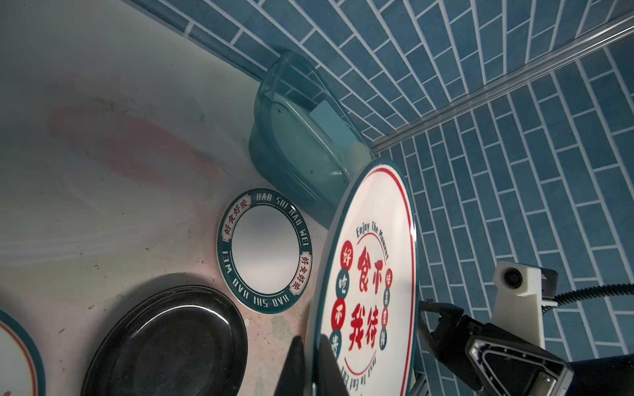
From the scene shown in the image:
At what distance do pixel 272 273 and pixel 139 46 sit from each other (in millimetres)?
338

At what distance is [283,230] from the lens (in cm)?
39.1

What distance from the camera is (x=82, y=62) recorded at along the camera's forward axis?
239mm

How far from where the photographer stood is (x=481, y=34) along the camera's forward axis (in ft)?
1.478

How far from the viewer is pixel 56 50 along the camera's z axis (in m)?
0.226

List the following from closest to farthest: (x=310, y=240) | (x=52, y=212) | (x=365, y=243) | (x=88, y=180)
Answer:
(x=365, y=243), (x=52, y=212), (x=88, y=180), (x=310, y=240)

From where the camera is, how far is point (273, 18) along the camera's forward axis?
14.04 inches

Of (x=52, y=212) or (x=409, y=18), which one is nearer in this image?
(x=52, y=212)

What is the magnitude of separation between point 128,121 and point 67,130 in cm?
5.4

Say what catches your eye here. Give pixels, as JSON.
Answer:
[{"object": "teal plastic bin", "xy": [299, 143]}]

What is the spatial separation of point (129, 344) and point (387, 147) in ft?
2.734

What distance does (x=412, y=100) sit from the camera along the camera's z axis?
2.045 feet

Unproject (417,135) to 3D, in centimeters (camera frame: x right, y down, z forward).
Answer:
(37.1, -25.6, 75.2)

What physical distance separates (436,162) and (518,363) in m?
0.637

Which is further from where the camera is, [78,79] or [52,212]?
[78,79]

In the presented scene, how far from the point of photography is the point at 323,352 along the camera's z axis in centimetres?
8.0

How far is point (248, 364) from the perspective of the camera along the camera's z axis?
0.297m

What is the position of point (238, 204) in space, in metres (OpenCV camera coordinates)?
(-0.106, -0.017, 0.335)
